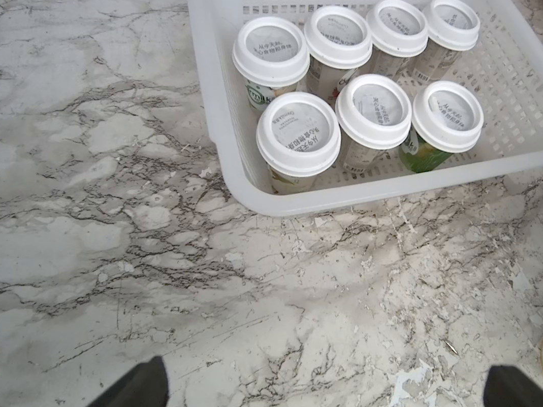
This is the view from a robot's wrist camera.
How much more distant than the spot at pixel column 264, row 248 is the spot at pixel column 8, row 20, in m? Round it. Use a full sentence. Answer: Compared with the spot at pixel column 264, row 248, the spot at pixel column 8, row 20 is farther from the lens by 0.09 metres.
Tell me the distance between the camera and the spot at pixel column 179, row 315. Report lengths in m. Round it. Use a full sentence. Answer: Measured from the camera, the spot at pixel column 179, row 315 is 0.30 metres away.
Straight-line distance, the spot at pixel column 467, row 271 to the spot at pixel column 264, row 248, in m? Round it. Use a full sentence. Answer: The distance of the spot at pixel column 467, row 271 from the spot at pixel column 264, row 248 is about 0.21 metres.
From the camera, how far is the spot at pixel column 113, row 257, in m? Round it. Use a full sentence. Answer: The photo places the spot at pixel column 113, row 257 at a depth of 0.31 metres.
